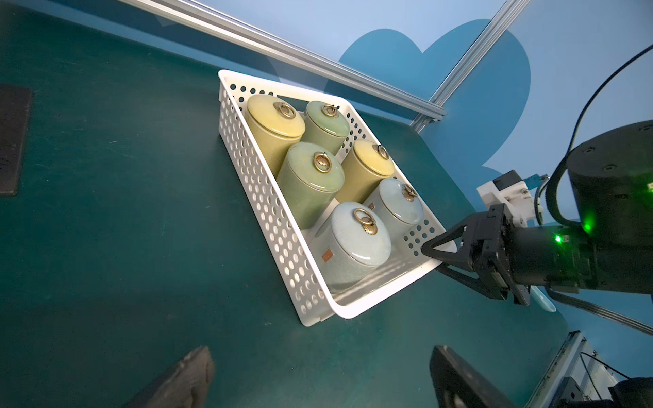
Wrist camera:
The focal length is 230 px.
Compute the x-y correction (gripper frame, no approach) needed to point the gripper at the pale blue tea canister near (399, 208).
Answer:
10.1 centimetres right, then 3.7 centimetres down
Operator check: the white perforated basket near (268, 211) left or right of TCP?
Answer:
left
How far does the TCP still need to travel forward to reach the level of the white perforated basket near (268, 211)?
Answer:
~17.3 centimetres
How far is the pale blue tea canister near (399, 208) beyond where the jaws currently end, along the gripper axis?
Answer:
~21.4 centimetres
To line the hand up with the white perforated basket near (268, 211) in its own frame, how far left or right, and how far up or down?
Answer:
6.2 centimetres left, then 2.3 centimetres down
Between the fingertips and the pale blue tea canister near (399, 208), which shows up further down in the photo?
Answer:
the fingertips
